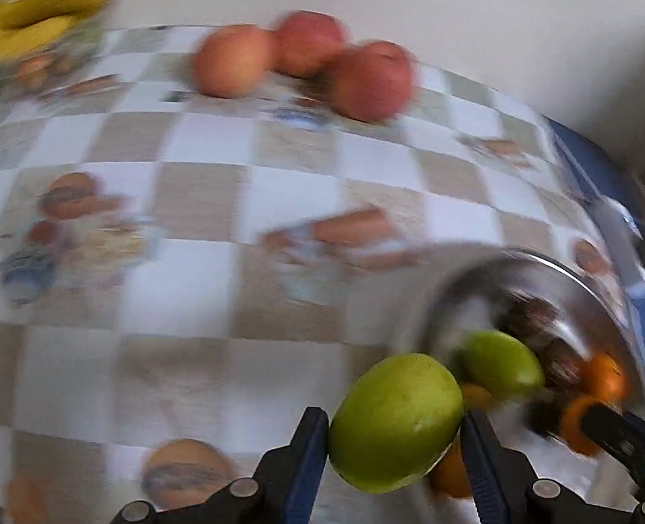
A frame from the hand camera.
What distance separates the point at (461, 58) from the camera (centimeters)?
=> About 41.7 centimeters
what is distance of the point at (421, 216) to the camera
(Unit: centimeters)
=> About 26.9 centimeters
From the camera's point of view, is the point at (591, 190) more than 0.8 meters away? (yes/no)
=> No
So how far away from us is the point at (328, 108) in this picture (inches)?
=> About 12.9 inches
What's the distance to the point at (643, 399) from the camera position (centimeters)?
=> About 20.3 centimeters
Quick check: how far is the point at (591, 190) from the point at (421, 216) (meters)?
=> About 0.290 meters
